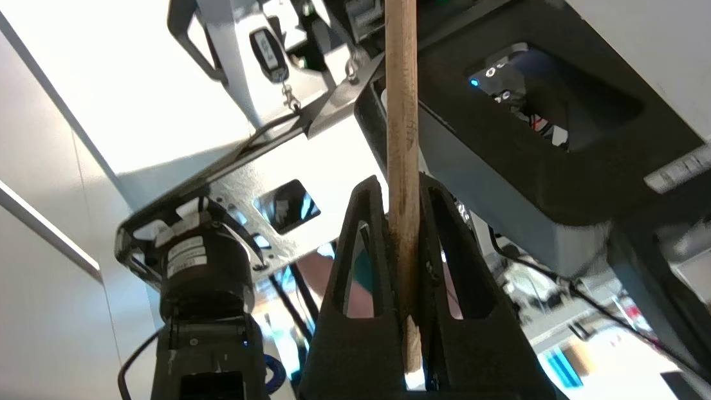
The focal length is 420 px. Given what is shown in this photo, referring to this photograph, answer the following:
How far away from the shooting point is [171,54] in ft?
2.919

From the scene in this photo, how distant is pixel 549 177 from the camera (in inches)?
9.73

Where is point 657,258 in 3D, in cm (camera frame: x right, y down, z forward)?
(15.1, 2.9, 20.4)

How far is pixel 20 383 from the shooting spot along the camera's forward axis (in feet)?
1.170

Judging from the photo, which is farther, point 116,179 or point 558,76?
point 116,179

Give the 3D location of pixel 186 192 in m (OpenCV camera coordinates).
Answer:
(-0.162, -0.007, 0.397)

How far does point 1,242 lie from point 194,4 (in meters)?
0.370

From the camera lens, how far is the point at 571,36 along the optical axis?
32.6 cm

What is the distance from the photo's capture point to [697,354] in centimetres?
19.2

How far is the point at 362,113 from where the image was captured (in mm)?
384

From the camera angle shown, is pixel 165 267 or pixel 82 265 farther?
pixel 82 265

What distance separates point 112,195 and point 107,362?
19.55 inches

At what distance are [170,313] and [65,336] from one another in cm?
20.6

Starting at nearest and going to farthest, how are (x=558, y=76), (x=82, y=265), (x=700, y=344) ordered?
(x=700, y=344), (x=558, y=76), (x=82, y=265)

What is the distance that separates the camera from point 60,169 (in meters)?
0.684

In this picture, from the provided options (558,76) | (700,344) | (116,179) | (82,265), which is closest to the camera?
(700,344)

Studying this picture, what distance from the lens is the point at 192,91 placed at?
3.209 feet

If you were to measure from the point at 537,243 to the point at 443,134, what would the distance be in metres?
0.112

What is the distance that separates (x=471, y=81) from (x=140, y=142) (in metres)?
0.903

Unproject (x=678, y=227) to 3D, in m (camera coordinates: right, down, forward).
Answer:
(0.162, 0.014, 0.205)

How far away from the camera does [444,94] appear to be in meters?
0.336

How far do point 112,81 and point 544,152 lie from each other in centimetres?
90.5

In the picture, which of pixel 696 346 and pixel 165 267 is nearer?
pixel 696 346
